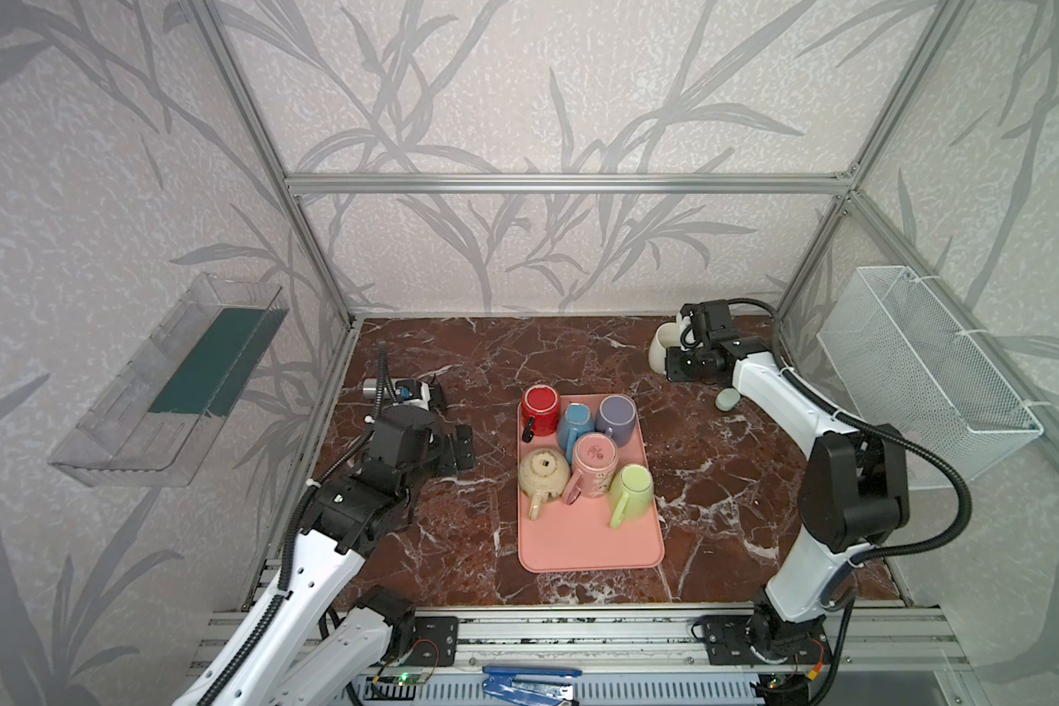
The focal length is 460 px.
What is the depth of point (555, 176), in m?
0.97
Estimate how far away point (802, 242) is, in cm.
111.4
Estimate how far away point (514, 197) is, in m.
1.02
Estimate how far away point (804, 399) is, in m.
0.56
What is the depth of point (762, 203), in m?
1.04
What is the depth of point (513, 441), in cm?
99.2
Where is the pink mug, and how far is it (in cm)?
(595, 451), 85.6 cm
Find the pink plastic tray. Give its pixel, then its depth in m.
(633, 452), 0.982 m
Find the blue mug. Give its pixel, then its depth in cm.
(576, 418), 91.0 cm
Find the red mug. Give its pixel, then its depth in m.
(540, 401), 0.961 m
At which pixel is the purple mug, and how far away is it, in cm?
(617, 412), 94.6 cm
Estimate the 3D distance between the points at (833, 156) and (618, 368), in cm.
63.7
